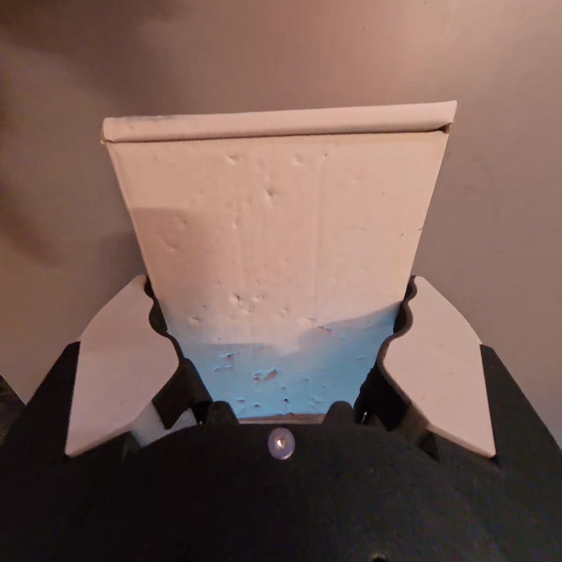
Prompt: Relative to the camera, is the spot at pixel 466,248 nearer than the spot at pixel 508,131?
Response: Nope.

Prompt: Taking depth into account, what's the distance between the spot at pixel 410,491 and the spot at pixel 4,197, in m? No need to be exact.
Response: 0.21 m.

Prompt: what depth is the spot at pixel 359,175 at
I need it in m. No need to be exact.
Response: 0.08 m.

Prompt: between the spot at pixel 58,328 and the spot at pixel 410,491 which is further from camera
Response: The spot at pixel 58,328.

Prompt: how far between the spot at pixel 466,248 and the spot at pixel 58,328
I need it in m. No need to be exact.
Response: 0.29 m.

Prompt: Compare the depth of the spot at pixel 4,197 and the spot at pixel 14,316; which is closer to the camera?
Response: The spot at pixel 4,197.

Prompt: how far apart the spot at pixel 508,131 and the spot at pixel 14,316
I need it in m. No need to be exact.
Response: 0.32 m.

